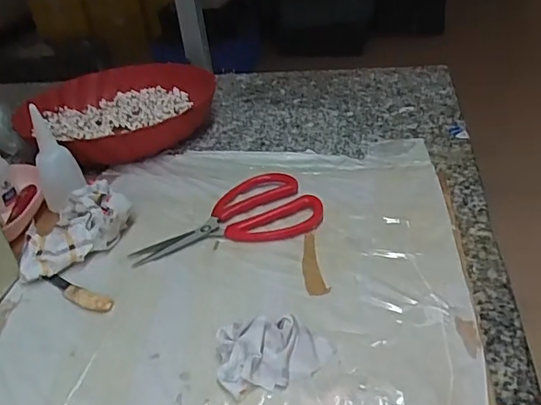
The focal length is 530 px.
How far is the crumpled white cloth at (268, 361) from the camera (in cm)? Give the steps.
Opposite edges: (217, 376), (334, 350)
True span ≈ 7.5 cm
Span in pixels = √((334 - 217)² + (376 - 350)²) = 120 px
Depth = focal length · true span / span in pixels = 530 · 7.5 / 120 = 33.1 cm
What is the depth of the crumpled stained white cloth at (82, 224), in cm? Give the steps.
Opposite edges: (21, 256), (131, 204)
True span ≈ 10.5 cm
Span in pixels = √((131 - 21)² + (256 - 204)²) = 122 px
Depth = focal length · true span / span in pixels = 530 · 10.5 / 122 = 45.6 cm
